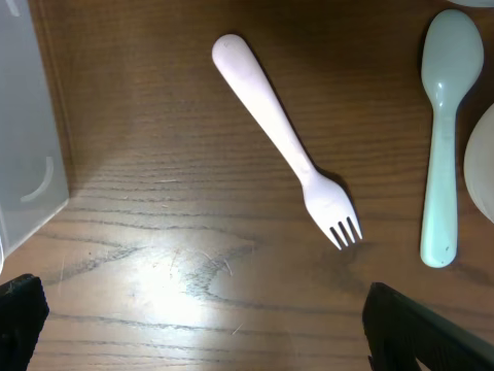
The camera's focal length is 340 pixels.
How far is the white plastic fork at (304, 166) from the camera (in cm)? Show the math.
Real size ≈ 16.0 cm
Opposite edges: (222, 37), (352, 242)
Size in pixels = sqrt((352 - 222)^2 + (242 - 37)^2) = 243 px
Distance = focal length * real size / size in pixels = 340 * 16.0 / 243 = 22.4 cm
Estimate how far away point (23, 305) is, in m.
0.09
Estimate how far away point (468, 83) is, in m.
0.19
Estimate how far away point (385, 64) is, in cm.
20.1
